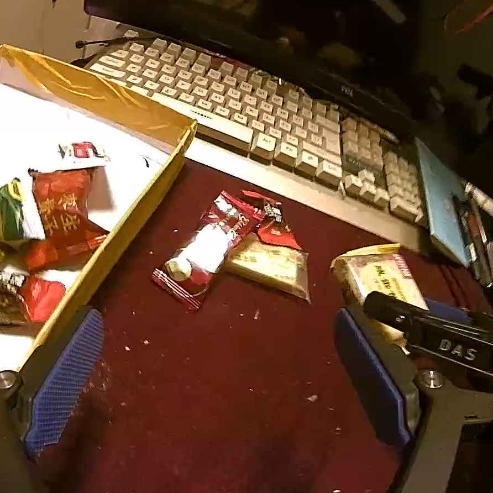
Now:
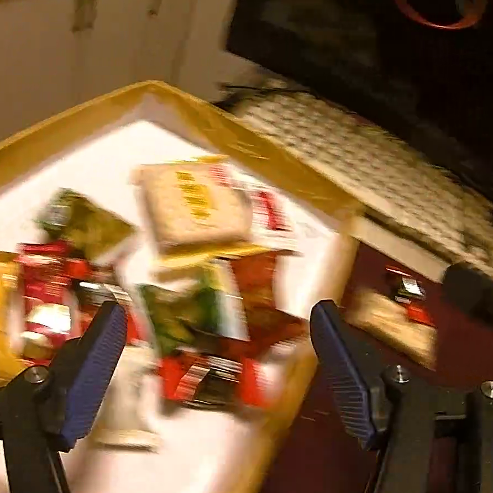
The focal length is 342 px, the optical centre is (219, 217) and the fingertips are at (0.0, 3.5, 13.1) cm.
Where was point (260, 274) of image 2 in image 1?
[67, 185]
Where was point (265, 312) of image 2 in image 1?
[63, 217]
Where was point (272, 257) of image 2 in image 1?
[88, 174]
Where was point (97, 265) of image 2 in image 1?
out of view
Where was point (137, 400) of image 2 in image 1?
out of view
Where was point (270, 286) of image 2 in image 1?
[77, 196]
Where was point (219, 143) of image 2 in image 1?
[61, 92]
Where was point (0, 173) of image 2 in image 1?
out of view
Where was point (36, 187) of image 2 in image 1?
out of view
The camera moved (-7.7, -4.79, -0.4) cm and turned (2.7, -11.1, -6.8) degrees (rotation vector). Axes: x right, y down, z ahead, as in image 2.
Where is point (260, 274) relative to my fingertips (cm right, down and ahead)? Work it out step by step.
In image 1: (67, 185)
Lens distortion: too large to triangulate
Depth ~ 20.2 cm
Right of the camera = (x - centre x) * depth / focal length = (260 - 219) * 20.2 / 342 = 2.4 cm
Down from the camera = (y - centre y) * depth / focal length = (274 - 217) * 20.2 / 342 = 3.4 cm
Offset = (right, down, depth) - fingertips = (2.4, 3.4, 20.2) - (0.0, 3.5, 13.1) = (2.4, -0.1, 7.1) cm
Would the fingertips close on that exact spot? no
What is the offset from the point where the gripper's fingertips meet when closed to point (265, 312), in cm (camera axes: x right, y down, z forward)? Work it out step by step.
In image 1: (63, 217)
Lens distortion: too large to triangulate
Depth ~ 18.5 cm
Right of the camera ~ 2.6 cm
Down from the camera ~ 5.3 cm
Offset = (right, down, depth) - fingertips = (2.6, 5.3, 18.5) - (0.0, 3.5, 13.1) = (2.6, 1.8, 5.4) cm
Would the fingertips close on that exact spot? no
